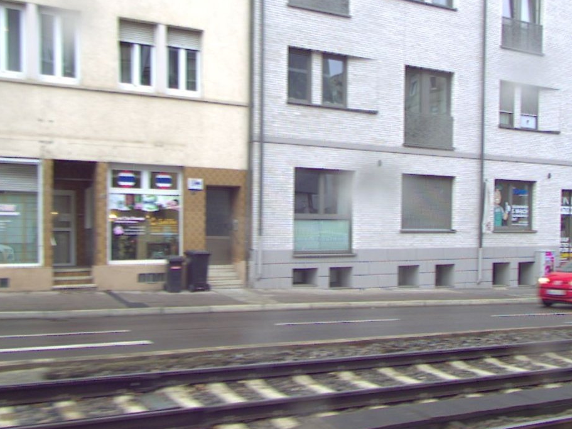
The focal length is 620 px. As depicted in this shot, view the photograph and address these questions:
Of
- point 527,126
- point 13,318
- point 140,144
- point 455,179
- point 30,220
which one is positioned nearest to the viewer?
point 13,318

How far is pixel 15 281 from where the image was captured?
1440cm

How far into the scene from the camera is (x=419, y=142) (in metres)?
20.8

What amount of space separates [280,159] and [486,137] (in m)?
8.50

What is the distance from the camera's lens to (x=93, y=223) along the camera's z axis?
1554 cm

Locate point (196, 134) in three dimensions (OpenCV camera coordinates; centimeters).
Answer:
(-246, -210, 1696)

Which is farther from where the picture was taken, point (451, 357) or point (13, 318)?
point (13, 318)

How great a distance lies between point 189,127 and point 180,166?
1.05 m

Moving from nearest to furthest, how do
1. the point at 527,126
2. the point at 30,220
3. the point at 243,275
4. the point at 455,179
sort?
1. the point at 30,220
2. the point at 243,275
3. the point at 455,179
4. the point at 527,126

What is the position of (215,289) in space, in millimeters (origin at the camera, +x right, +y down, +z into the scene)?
(-1856, 1902, 16084)

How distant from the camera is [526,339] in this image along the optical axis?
9.81m

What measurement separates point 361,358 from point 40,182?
32.9 feet

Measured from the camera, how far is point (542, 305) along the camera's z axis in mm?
16614

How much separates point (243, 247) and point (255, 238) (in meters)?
0.42

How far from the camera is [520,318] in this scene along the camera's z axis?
12926 millimetres

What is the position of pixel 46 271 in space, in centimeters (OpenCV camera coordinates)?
(-587, 133, 1479)

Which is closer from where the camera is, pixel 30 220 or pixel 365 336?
pixel 365 336

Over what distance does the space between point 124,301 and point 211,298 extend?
2.17m

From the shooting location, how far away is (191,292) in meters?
15.3

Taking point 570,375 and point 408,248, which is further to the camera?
point 408,248

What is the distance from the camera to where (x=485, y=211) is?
72.2 ft

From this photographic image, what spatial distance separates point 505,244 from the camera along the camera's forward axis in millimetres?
22844

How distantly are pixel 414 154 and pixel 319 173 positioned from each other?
12.2 feet
